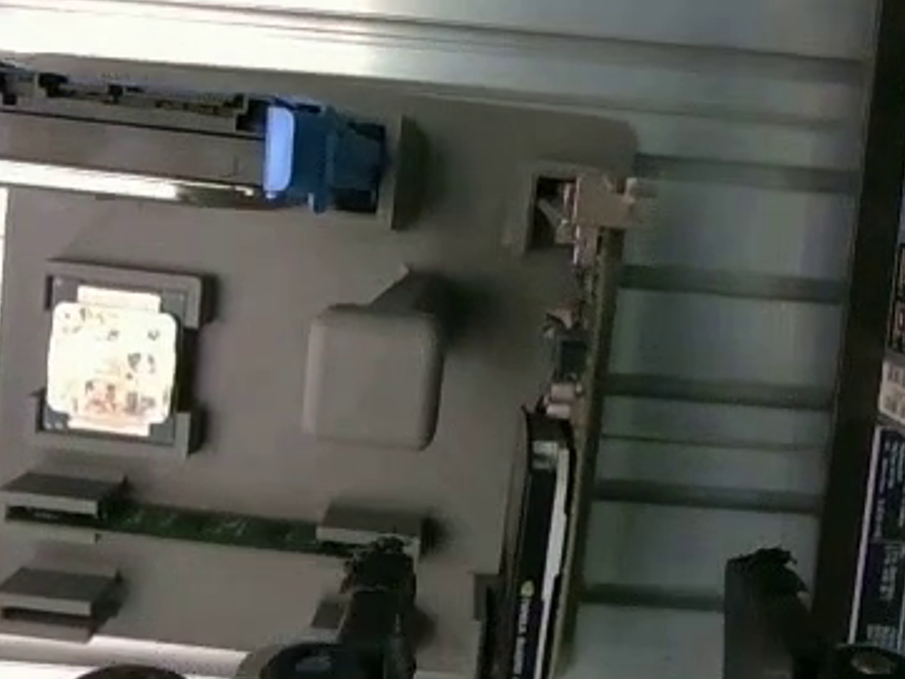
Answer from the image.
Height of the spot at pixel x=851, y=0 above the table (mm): 0
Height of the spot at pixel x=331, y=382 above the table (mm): 146
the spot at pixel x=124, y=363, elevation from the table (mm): 22
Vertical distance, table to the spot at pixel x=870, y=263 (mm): 16
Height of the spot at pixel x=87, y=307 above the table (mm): 22
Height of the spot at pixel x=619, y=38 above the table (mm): 0
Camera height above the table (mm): 354
